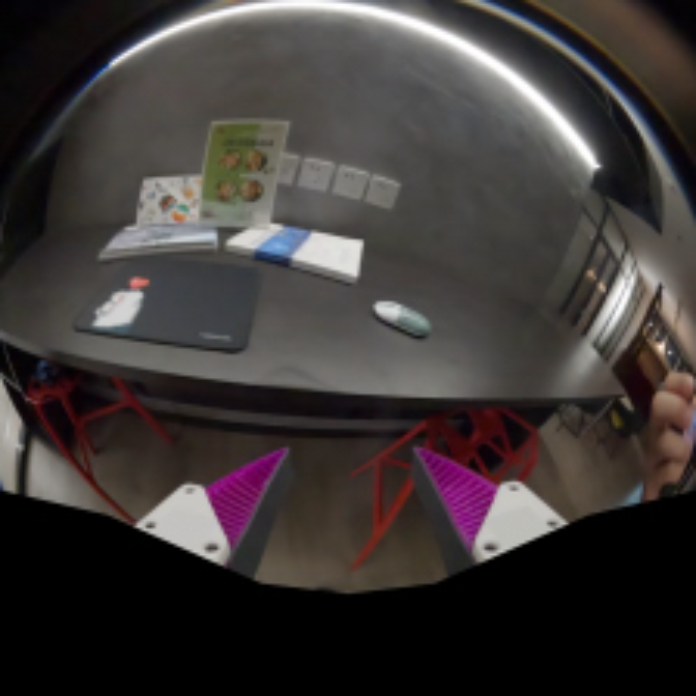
Query: Can you see an upright card? (Y/N)
Result: Y
Query: Give a pixel on a black mouse mat, and its distance along the optical axis in inches.
Result: (175,302), 13.4 inches
Query: Of the two, the small grey-green mouse and the spot at pixel (365,430), which is closest to the camera?
Result: The small grey-green mouse
